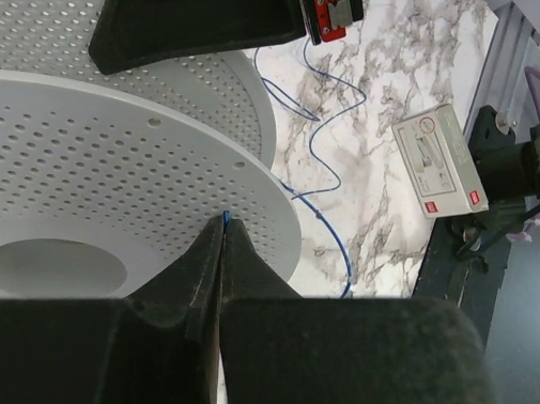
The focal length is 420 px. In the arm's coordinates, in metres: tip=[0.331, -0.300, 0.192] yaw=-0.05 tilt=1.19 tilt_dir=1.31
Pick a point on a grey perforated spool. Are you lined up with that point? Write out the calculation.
Grey perforated spool: pixel (8, 10)
Where the gripper would land if lowered straight down: (226, 228)
Error right in the picture: about -0.079 m
Error up in the picture: about 0.072 m
Picture right, in the arm's axes = (cos(yaw), sin(yaw)) = (cos(-0.05), sin(-0.05)) = (0.999, -0.050)
Picture up, in the arm's axes = (-sin(yaw), cos(yaw)) = (0.050, 0.999)
Move = error right * picture right + error up * picture up = -0.079 * (0.999, -0.050) + 0.072 * (0.050, 0.999) = (-0.075, 0.076) m
New position = tip + move = (0.331, -0.300) + (-0.075, 0.076) = (0.256, -0.224) m
Distance to move = sqrt((-0.075)^2 + 0.076^2) = 0.107 m
Lined up (within 0.02 m)? 0.107 >= 0.02, so no
